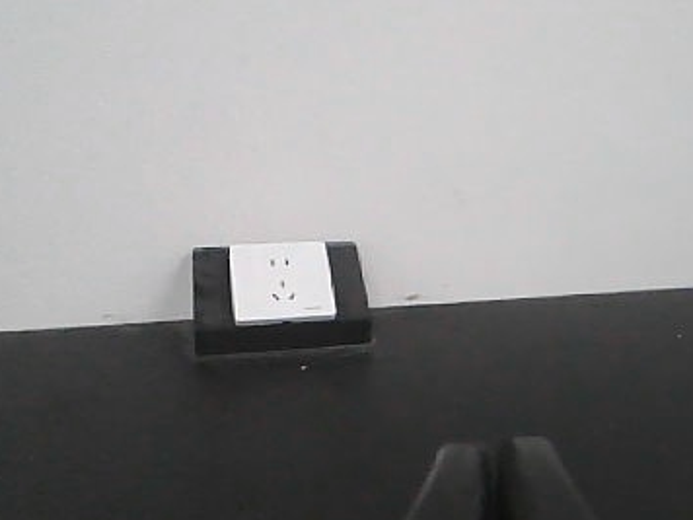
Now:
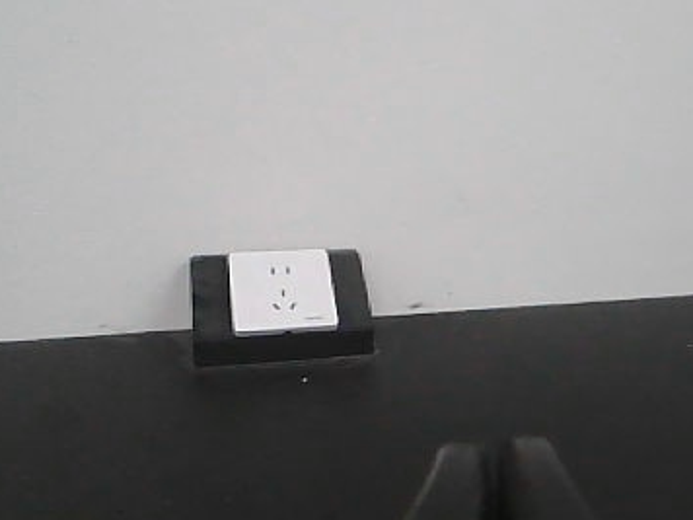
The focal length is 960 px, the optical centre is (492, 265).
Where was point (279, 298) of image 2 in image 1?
[278, 289]
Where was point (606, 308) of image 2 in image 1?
[599, 300]
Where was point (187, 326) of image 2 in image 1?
[189, 316]
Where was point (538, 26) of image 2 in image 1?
[533, 23]
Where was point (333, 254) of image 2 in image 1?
[332, 246]
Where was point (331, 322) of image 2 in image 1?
[330, 312]
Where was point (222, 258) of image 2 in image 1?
[223, 250]
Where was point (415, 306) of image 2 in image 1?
[412, 298]
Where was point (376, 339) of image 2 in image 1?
[373, 329]
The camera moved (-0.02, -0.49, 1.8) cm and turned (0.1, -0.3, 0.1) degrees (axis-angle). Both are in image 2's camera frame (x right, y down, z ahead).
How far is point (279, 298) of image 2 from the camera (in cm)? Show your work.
Same point in image 1: (278, 289)
Lens distortion: small
Without the rotation = (278, 289) rotated by (-0.1, 0.3, -0.1) degrees = (283, 291)
Parallax in y = 291 - 298 = -7 px, too small to triangulate
Depth by eye ≈ 79.9 cm
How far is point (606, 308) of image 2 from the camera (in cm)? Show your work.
Same point in image 1: (599, 300)
Lens distortion: small
Without the rotation = (599, 300) rotated by (-0.1, 0.3, -0.1) degrees = (604, 302)
Parallax in y = 302 - 308 = -6 px, too small to triangulate
Depth by eye ≈ 93.7 cm
